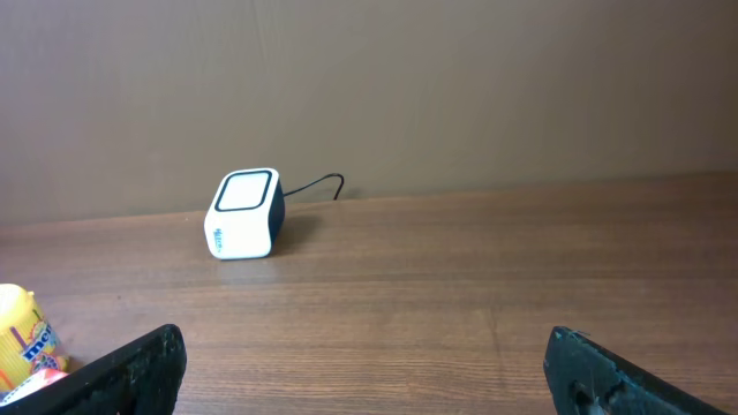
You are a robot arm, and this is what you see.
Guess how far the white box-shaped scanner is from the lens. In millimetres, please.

488mm

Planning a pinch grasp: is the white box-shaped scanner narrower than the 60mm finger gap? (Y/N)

N

